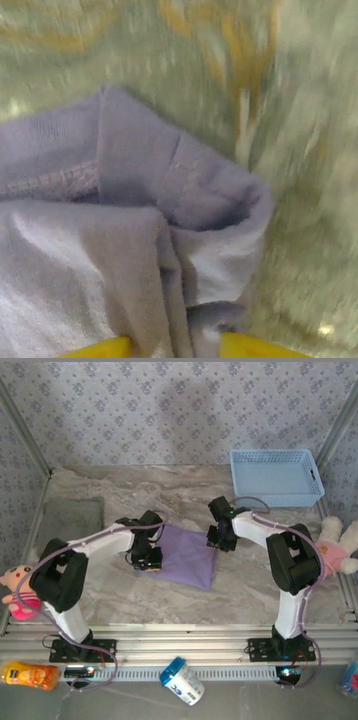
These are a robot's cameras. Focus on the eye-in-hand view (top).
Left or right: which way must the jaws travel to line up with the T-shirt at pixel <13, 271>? left
